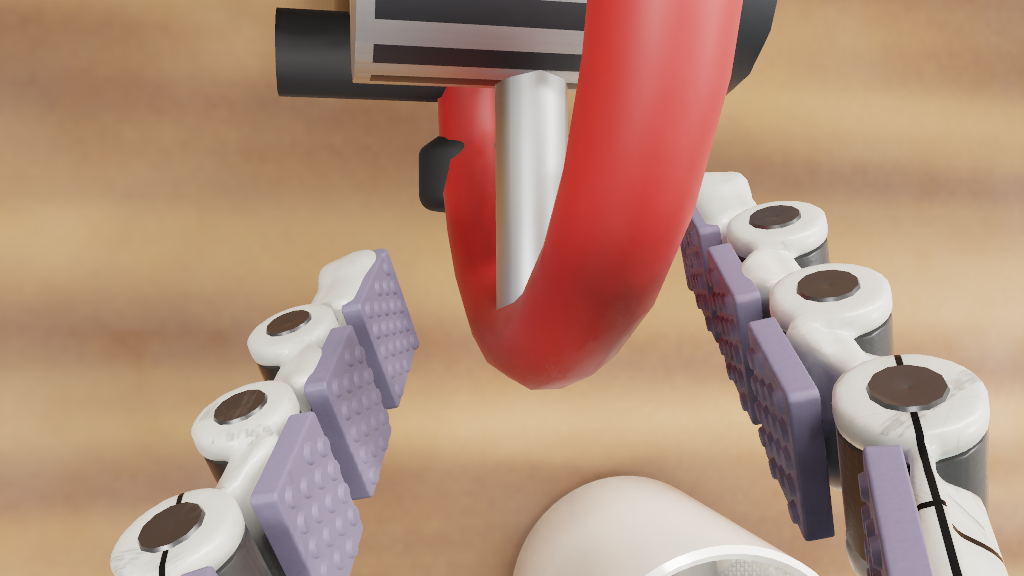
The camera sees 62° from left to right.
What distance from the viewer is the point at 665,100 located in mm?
94

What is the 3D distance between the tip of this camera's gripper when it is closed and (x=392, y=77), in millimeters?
50

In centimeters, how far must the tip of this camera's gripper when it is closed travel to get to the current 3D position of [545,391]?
17.3

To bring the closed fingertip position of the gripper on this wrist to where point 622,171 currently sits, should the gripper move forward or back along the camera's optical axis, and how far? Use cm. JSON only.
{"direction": "back", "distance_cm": 5.1}

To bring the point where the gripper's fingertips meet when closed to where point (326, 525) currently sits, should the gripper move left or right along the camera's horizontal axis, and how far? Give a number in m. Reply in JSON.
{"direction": "left", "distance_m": 0.029}

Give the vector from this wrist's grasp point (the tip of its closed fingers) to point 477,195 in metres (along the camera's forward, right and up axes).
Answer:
(0.057, -0.013, 0.026)

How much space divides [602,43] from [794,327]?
0.137ft

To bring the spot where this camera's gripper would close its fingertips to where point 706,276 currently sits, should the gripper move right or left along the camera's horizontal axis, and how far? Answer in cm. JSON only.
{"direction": "right", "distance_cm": 2.7}

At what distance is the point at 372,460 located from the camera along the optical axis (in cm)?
13.5

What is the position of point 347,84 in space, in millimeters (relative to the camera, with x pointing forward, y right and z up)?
(216, -42, 52)

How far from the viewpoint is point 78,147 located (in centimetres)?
28.2

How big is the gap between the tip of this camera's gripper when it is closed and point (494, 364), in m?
0.017

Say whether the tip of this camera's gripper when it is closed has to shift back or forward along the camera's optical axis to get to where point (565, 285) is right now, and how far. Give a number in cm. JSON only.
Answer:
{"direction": "back", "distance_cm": 3.6}

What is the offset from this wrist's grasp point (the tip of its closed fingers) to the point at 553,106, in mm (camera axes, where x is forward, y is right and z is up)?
(6, 3, 37)

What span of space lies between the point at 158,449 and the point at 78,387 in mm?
33

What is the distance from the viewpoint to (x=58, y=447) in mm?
284

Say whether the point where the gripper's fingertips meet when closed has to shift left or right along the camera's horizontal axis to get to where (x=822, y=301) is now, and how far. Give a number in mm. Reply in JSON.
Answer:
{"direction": "right", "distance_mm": 34}

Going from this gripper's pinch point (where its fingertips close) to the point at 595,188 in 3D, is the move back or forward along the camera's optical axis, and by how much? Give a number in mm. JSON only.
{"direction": "back", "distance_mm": 48}

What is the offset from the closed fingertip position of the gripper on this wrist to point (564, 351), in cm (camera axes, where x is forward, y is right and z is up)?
(-2.4, 0.3, -0.6)
